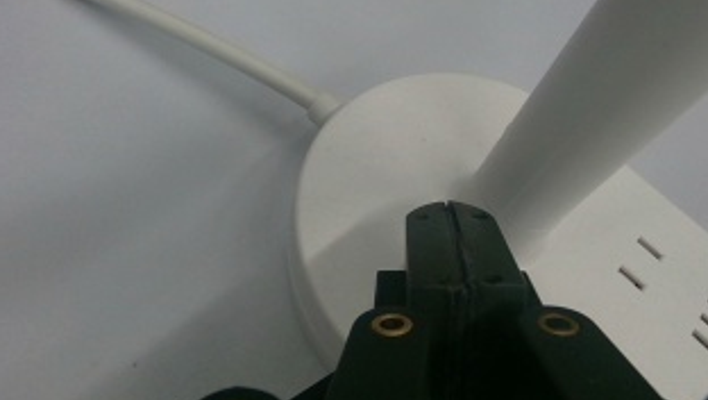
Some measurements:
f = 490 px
Depth check: which is nearer the camera, the spot at pixel <146, 67> or the spot at pixel <159, 305>? Tell me briefly.
=> It's the spot at pixel <159, 305>.
I'd like the distance from the camera to the spot at pixel <76, 67>. Tell me briefly.
=> It's roughly 162 millimetres from the lens.
How distant is the stem at <645, 53> from the spot at pixel <146, 67>? Tell me briefly.
=> Somewhere around 150 millimetres.
